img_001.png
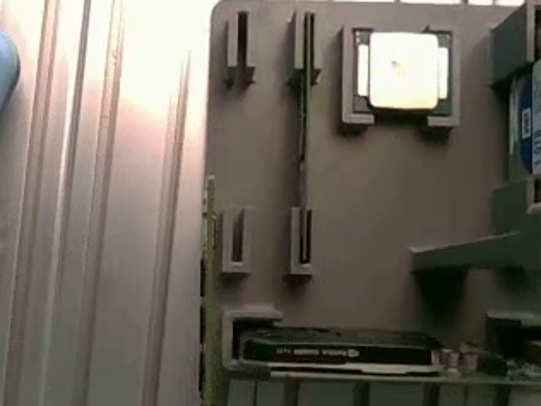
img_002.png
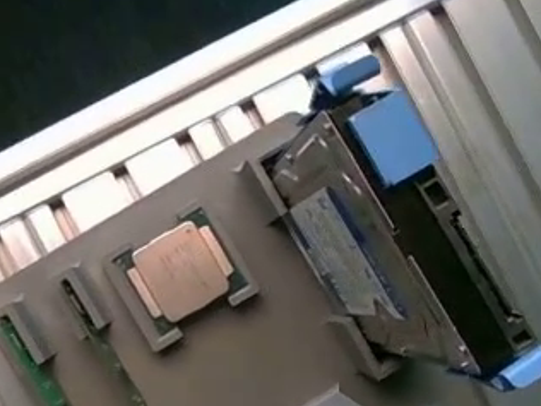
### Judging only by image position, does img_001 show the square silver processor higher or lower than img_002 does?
higher

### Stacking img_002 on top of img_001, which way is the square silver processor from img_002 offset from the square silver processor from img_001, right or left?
left

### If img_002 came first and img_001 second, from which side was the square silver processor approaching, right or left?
left

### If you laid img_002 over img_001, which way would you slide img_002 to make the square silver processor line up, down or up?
up

